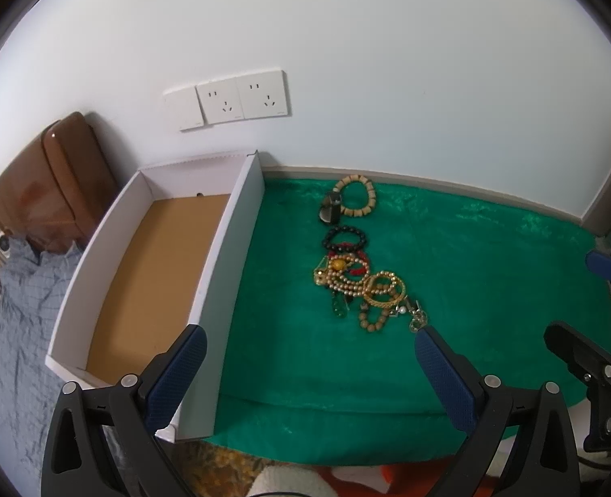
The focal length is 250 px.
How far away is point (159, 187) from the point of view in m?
0.528

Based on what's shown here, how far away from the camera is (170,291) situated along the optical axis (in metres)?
0.397

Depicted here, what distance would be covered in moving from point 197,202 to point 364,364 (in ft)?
1.563

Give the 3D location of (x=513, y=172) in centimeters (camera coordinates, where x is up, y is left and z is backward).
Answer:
(17.8, -47.1, -39.9)

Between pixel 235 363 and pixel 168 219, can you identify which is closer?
pixel 235 363

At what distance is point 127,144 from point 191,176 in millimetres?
227

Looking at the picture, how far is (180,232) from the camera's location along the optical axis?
47.9cm

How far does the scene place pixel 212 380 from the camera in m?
0.285

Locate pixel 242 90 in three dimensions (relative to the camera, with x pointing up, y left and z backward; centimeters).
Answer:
(28.4, 11.3, -37.4)

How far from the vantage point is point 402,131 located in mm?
407

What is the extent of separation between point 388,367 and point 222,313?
24.8 cm

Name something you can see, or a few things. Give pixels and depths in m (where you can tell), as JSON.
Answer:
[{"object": "black bead bracelet", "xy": [346, 238]}, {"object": "silver chain", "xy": [417, 316]}, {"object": "brown headboard", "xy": [57, 179]}, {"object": "brown floor", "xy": [150, 280], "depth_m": 0.413}, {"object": "green cloth", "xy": [473, 272], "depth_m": 0.386}, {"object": "tan wooden bead bracelet", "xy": [355, 196]}]

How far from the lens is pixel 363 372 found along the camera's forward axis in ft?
1.009

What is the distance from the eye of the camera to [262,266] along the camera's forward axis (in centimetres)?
42.2

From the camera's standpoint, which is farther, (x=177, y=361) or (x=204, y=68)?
(x=204, y=68)

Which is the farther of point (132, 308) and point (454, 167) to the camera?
point (454, 167)

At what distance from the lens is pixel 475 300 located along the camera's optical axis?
1.161 ft

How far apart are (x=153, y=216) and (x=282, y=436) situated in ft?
1.749
